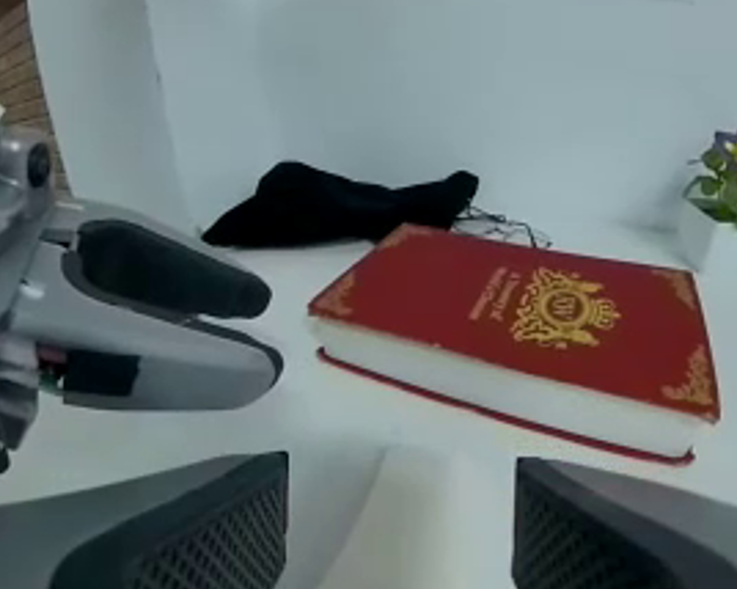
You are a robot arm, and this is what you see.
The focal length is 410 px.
- Find the depth of the point at column 320, row 141. In centimetres, please.
= 60.4
- depth of the black pouch seen at column 339, row 207
In centimetres, please.
= 48.1
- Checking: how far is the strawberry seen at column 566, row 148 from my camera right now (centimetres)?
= no strawberry in view
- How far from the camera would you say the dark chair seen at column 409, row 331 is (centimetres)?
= not in frame
- Is there a red book in this image? Write 1 for yes and 0 for no.
= 1
